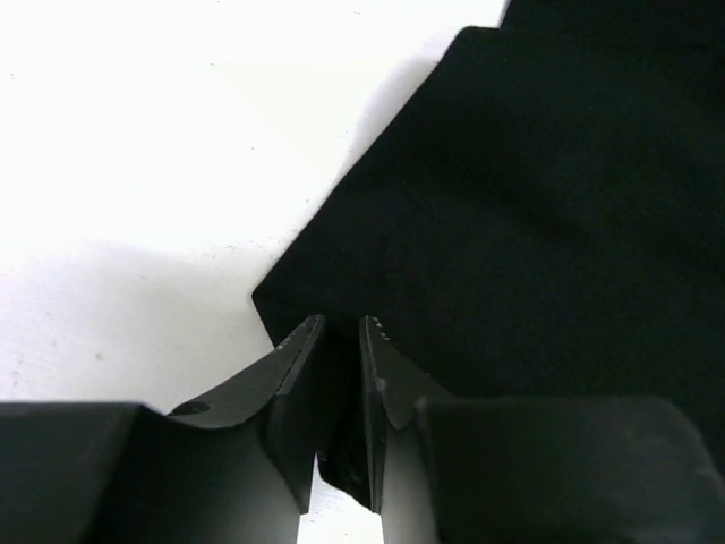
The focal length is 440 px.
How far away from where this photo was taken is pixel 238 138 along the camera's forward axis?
167mm

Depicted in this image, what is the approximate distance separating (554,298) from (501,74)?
0.09 metres

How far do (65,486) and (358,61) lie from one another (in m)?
0.17

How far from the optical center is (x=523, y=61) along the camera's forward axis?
0.16 meters

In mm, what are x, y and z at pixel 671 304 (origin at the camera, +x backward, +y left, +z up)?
(-163, -119, -10)

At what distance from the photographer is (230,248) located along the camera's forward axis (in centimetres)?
16.8

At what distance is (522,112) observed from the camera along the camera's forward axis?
6.28 inches

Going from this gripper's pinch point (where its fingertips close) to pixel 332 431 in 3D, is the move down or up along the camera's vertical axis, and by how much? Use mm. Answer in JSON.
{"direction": "down", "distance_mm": 38}

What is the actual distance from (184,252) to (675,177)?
18.6cm

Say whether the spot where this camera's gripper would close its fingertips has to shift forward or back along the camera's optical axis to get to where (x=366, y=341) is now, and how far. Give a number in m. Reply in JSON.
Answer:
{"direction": "back", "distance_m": 0.025}

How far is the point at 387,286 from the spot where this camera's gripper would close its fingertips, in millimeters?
26

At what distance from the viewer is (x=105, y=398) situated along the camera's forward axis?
168mm

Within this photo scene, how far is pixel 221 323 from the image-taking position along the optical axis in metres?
0.17

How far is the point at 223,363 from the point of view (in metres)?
0.17

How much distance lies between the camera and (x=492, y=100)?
160 millimetres

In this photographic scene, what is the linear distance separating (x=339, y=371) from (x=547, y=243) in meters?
0.09

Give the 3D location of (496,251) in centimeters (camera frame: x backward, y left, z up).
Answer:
(-16.3, -5.3, 1.0)

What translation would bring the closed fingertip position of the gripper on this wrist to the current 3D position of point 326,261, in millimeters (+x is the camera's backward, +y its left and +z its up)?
(-15, 5, 23)

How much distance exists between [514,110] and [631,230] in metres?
0.06

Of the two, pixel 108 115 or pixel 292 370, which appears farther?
pixel 108 115

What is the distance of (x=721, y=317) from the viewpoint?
0.536 feet

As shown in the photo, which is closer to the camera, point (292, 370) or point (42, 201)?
point (292, 370)

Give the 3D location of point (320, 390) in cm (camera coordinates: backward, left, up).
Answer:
(-14.5, 1.1, -3.7)

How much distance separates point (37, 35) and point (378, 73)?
0.425 feet
